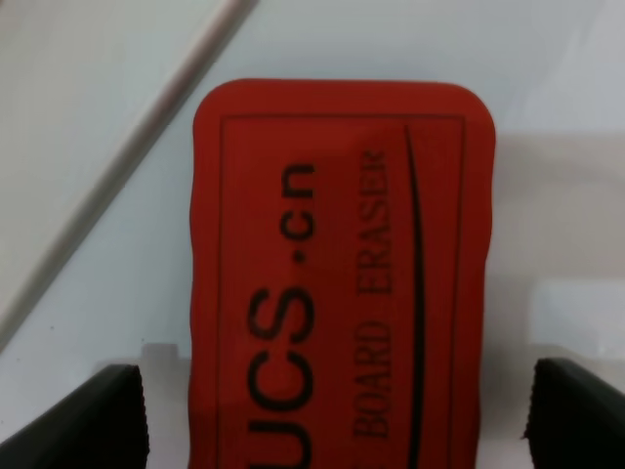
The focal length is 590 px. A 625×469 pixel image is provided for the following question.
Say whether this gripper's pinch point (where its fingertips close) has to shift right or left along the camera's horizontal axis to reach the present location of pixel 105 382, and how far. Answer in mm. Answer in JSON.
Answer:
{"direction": "left", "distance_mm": 40}

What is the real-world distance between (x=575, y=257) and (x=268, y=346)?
6.7 cm

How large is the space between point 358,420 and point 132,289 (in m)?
0.058

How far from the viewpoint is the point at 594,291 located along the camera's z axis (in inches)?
4.96

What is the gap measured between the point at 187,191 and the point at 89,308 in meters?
0.035

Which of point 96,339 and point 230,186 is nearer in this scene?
point 230,186

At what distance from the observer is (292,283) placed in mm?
109

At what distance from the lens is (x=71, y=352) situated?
0.445ft

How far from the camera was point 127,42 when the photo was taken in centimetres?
12.6

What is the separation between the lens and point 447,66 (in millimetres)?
124

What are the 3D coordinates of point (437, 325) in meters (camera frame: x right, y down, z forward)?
(0.022, 0.016, 0.109)

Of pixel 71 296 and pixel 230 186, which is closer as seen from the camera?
pixel 230 186

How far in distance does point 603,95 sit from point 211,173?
0.081 metres

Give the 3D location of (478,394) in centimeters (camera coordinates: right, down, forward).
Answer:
(3.0, 2.9, 11.1)

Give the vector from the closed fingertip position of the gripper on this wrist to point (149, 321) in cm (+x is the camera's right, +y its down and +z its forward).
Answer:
(-4.1, -1.1, 1.0)

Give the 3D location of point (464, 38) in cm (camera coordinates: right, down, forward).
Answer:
(3.0, -4.1, 12.3)

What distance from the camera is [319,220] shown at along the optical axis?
10.8 cm

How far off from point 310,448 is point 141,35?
0.091 metres

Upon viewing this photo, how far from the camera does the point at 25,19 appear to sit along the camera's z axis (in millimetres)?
128

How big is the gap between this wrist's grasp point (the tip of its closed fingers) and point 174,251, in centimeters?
4.5

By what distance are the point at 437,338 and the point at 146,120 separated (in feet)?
0.249

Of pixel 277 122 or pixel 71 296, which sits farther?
pixel 71 296

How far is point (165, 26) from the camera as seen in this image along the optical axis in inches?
4.93

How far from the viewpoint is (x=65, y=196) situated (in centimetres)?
13.1
